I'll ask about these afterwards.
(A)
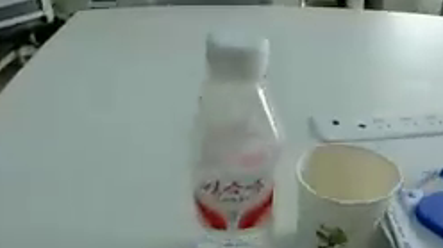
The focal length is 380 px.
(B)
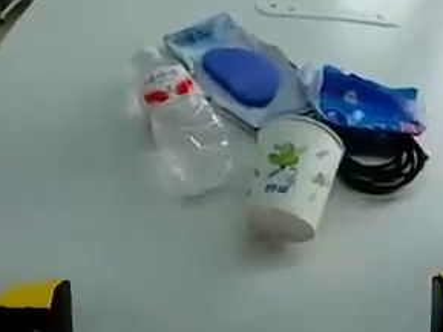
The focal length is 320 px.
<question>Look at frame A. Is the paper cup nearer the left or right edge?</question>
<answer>Right</answer>
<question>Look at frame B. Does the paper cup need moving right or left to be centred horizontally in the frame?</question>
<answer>Left</answer>
